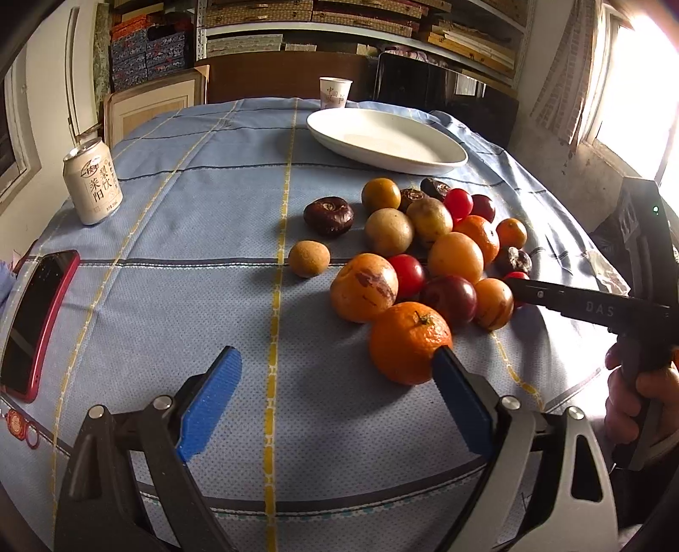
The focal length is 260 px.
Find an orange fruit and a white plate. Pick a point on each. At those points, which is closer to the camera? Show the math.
Orange fruit: at (406, 334), depth ≈ 11.9 cm
White plate: at (378, 139), depth ≈ 39.8 cm
Depths: 11.9 < 39.8
Closer: orange fruit
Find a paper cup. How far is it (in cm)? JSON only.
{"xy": [333, 88], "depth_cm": 45.2}
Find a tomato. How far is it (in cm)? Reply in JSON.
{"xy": [458, 202], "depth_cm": 20.7}
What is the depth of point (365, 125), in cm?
42.6
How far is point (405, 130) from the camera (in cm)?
43.1
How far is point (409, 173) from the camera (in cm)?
30.2
